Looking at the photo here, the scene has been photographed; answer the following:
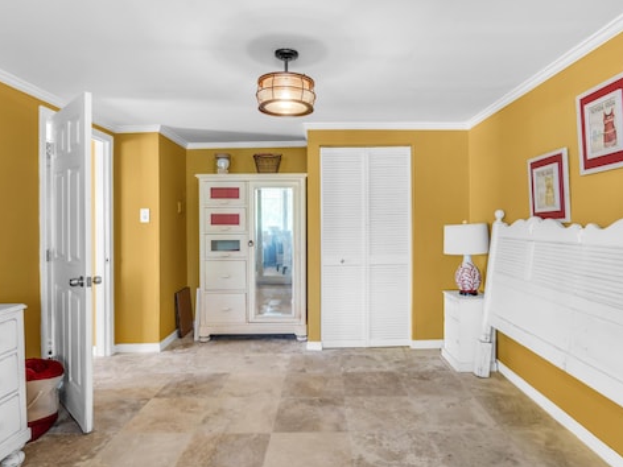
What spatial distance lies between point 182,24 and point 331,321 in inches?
118

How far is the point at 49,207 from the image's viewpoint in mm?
3069

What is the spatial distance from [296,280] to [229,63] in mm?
2520

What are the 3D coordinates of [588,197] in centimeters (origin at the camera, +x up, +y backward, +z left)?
(21, -229, -163)

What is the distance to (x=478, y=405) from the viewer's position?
9.18ft

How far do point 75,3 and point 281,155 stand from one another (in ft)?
10.2

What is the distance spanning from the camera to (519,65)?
2.54 meters

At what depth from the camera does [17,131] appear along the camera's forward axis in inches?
111

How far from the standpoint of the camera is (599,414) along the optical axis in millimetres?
2197

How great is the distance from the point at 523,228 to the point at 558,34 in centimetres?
128

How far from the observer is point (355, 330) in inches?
162

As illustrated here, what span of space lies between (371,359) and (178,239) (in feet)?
8.46

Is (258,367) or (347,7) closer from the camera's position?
(347,7)

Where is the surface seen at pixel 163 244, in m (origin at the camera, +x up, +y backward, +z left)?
(-0.12, -4.22, 1.55)

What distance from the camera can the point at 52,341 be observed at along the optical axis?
2.99 m

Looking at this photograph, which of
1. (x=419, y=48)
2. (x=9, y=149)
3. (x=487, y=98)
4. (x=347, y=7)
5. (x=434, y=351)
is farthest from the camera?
(x=434, y=351)

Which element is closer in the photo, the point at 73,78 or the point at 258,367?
the point at 73,78

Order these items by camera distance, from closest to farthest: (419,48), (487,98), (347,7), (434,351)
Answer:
1. (347,7)
2. (419,48)
3. (487,98)
4. (434,351)

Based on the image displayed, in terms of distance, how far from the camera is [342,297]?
13.4 ft

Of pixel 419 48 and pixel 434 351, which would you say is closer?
pixel 419 48

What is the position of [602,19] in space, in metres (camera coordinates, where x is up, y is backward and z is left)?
(1.09, -1.95, -1.48)

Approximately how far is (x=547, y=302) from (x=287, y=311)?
272 centimetres

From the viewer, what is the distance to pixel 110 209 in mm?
3947
